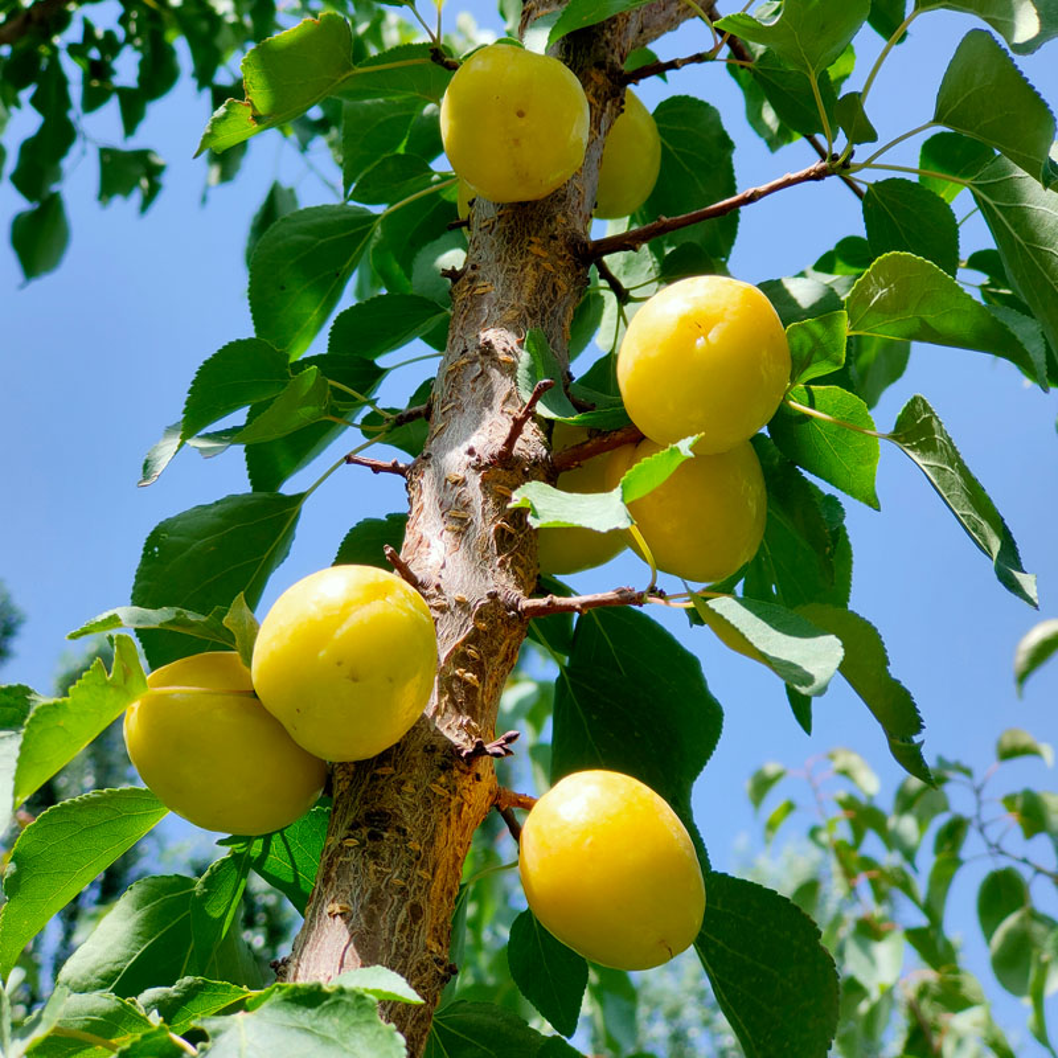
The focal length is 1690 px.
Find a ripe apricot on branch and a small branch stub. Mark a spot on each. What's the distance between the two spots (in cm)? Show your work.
Ripe apricot on branch: pixel (611, 872), depth ≈ 35.7 cm
Small branch stub: pixel (523, 419), depth ≈ 39.6 cm
Gap in the image plane ≈ 10.0 cm
Depth gap = 39.6 − 35.7 = 3.9 cm
Distance = √(gap in the image plane² + depth gap²) = √(10.0² + 3.9²) = 10.7 cm
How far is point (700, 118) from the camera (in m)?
0.56
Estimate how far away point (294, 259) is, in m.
0.54
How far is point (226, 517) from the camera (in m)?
0.48
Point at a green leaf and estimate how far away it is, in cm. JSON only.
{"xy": [634, 708], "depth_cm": 45.3}
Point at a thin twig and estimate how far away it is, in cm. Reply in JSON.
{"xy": [704, 212], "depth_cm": 45.3}
